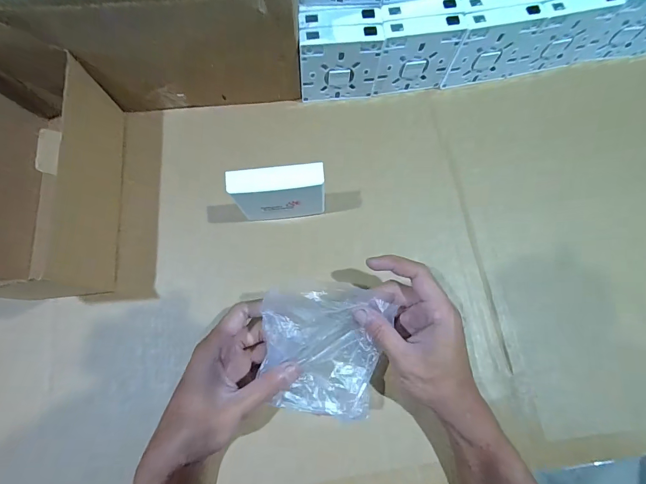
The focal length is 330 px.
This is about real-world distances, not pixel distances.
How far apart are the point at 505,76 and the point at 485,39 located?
0.09 meters

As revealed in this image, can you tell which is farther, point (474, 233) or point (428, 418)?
point (474, 233)

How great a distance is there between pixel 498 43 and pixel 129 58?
0.39 metres

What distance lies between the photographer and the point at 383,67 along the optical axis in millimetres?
373

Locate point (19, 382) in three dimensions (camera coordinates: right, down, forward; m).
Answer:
(-0.297, 0.138, 0.327)

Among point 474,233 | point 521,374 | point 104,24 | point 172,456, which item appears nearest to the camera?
point 172,456

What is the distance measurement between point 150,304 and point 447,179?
358 millimetres

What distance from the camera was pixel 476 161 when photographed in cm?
39.3

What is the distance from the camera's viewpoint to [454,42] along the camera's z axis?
1.155ft

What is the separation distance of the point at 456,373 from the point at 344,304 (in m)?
0.11

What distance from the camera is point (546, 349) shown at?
0.34 m

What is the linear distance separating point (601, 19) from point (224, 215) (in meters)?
0.46

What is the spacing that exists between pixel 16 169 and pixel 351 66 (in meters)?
0.35

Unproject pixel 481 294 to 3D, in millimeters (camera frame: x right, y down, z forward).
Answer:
(171, 56, 358)

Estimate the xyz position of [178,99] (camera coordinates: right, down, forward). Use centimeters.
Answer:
(-16.8, -16.6, 38.7)

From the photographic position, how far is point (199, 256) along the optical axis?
35.9 centimetres

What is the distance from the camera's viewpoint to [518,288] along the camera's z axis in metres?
0.36

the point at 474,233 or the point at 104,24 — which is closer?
the point at 104,24

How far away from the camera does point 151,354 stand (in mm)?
339

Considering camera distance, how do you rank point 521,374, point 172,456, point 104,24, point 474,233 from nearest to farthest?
point 172,456, point 104,24, point 521,374, point 474,233

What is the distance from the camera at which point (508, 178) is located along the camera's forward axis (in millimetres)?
384

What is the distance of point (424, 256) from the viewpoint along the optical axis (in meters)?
0.37
